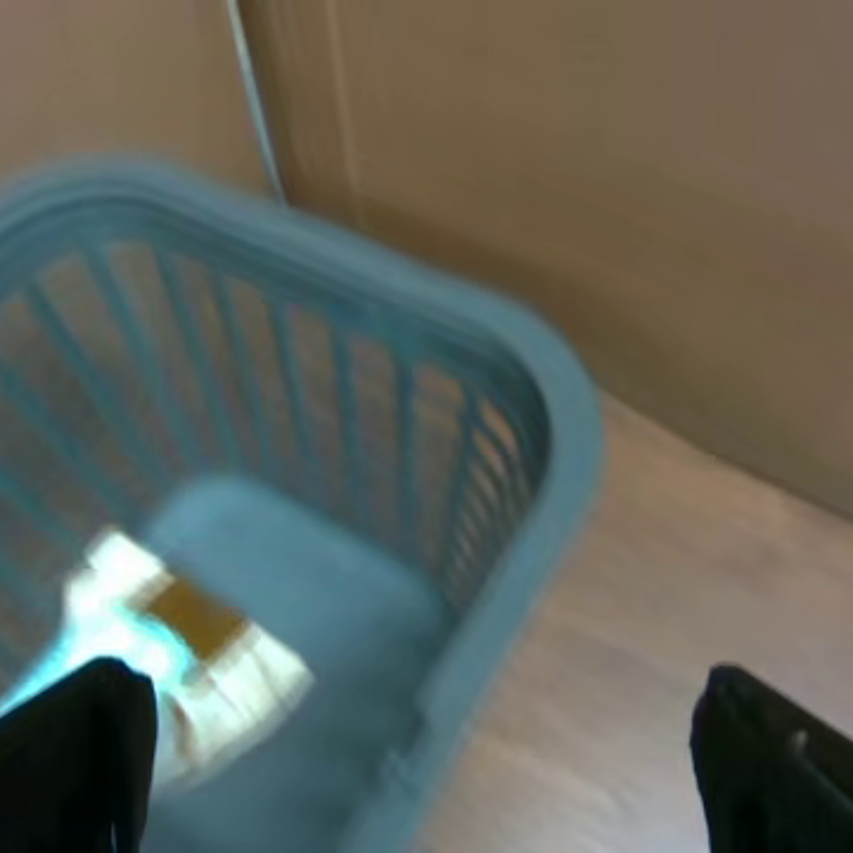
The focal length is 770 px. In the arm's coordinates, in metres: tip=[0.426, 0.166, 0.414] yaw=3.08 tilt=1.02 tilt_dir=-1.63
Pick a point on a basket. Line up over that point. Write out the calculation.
Basket: pixel (145, 358)
Spot straight below the gripper: (409, 818)
Gap right in the picture ≈ -0.155 m
Gap up in the picture ≈ 0.247 m
Picture right, in the arm's axes = (cos(yaw), sin(yaw)) = (cos(3.08), sin(3.08)) = (-0.998, 0.062)
Picture up, in the arm's axes = (-sin(yaw), cos(yaw)) = (-0.062, -0.998)
Move = gap right × picture right + gap up × picture up = -0.155 × (-0.998, 0.062) + 0.247 × (-0.062, -0.998) = (0.139, -0.256) m
Goal = tip + move = (0.426, 0.166) + (0.139, -0.256) = (0.565, -0.090) m
Length of the move = √(0.139² + (-0.256)²) = 0.291 m
Lined up before moving (within 0.02 m)? 0.291 ≥ 0.02, so no
